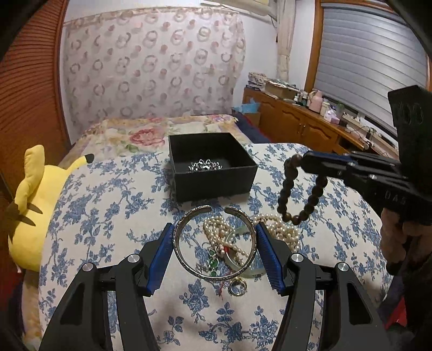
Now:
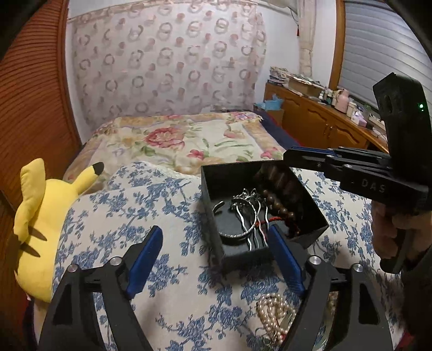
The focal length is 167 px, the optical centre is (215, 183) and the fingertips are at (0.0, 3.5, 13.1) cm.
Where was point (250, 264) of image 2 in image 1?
[200, 198]
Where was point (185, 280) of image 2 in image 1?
[152, 207]
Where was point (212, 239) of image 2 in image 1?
[173, 183]
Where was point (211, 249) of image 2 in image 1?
[172, 188]
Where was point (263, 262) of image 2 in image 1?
[210, 197]
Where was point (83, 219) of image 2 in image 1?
[81, 179]
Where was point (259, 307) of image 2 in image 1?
[205, 226]
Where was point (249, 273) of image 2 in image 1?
[199, 203]
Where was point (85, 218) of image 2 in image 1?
[82, 178]
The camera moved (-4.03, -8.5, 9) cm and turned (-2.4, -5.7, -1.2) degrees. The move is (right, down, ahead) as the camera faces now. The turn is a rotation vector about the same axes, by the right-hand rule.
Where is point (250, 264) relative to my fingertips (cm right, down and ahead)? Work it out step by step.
Same point in image 1: (200, 198)
Lens distortion: too large to triangulate
Estimated depth ≈ 16.7 cm
Right of the camera ≈ 3.9 cm
Down from the camera ≈ 9.0 cm
From the fingertips = (right, down, depth) - fingertips = (3.9, 9.0, 16.7) - (0.0, 3.5, 13.1) = (3.9, 5.5, 3.6) cm
Between the fingers? no
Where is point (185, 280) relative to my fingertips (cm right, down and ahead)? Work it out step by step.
Same point in image 1: (152, 207)
Lens distortion: too large to triangulate
Estimated depth ≈ 16.2 cm
Right of the camera ≈ -3.4 cm
Down from the camera ≈ 10.9 cm
From the fingertips = (right, down, depth) - fingertips = (-3.4, 10.9, 16.2) - (0.0, 3.5, 13.1) = (-3.4, 7.4, 3.1) cm
Between the fingers? no
